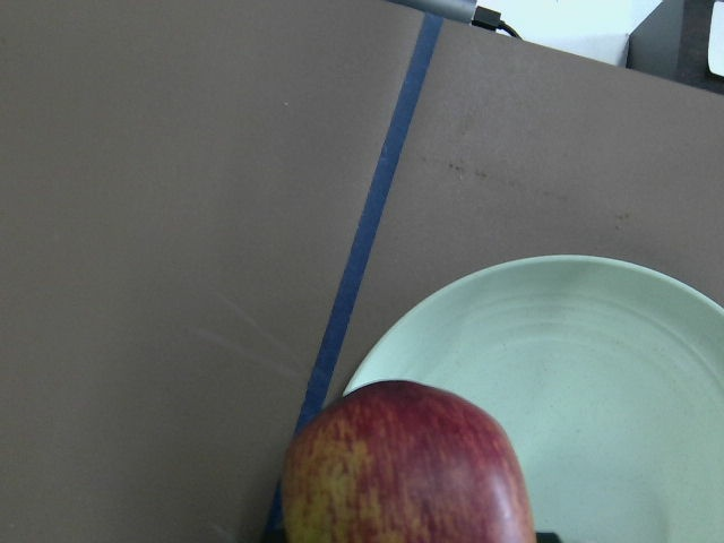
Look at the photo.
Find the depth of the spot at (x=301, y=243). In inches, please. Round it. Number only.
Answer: 10
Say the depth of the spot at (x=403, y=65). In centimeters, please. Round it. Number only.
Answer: 28
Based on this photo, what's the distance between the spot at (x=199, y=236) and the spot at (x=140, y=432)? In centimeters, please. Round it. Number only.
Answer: 10
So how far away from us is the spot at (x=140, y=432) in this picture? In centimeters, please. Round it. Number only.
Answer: 26
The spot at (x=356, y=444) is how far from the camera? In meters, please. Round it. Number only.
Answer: 0.16
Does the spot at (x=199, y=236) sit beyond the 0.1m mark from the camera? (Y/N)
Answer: Y
